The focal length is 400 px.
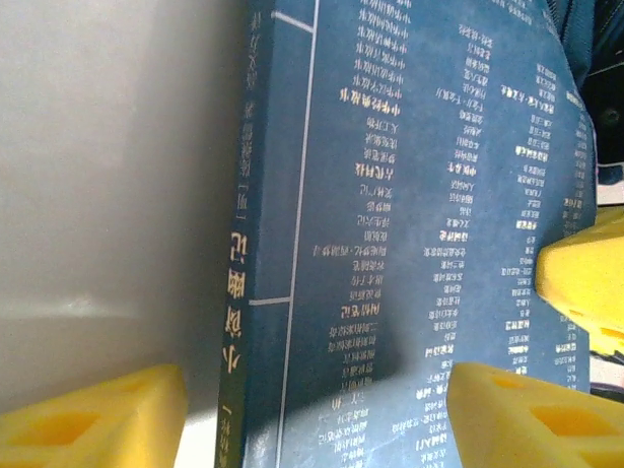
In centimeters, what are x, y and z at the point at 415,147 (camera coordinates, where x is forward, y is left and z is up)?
(9.3, -2.4, 2.0)

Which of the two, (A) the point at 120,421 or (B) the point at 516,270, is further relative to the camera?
(B) the point at 516,270

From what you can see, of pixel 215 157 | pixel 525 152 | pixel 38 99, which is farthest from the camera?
pixel 525 152

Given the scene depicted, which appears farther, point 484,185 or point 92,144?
point 484,185

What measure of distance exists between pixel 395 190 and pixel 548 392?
50 mm

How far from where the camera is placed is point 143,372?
0.281 feet

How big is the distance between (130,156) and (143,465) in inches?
2.27

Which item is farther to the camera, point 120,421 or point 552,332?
point 552,332

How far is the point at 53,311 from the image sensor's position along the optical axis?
74 mm

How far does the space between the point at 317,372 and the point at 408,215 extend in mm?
41

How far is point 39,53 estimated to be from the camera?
0.061 metres

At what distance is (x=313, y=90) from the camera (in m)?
0.075

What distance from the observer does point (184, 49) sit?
0.255ft

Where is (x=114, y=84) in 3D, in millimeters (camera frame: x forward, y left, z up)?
(71, 35, 27)

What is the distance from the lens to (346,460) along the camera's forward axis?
0.088 metres

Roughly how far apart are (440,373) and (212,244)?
0.221 feet

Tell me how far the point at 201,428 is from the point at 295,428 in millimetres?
50

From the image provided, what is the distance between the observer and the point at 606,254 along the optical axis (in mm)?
116

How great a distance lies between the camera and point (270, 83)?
0.229 ft

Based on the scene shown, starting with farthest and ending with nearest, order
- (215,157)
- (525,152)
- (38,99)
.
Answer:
1. (525,152)
2. (215,157)
3. (38,99)

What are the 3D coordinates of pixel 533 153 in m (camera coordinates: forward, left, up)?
(0.122, -0.068, 0.025)

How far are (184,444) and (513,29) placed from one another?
14.9 cm

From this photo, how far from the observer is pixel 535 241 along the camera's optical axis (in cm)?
12.5
